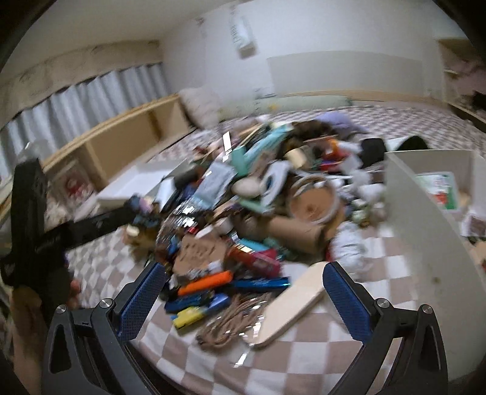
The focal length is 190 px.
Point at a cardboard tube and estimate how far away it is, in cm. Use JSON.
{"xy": [297, 235], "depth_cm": 24.6}
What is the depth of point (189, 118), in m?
1.136
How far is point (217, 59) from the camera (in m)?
1.048
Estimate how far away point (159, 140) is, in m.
1.225
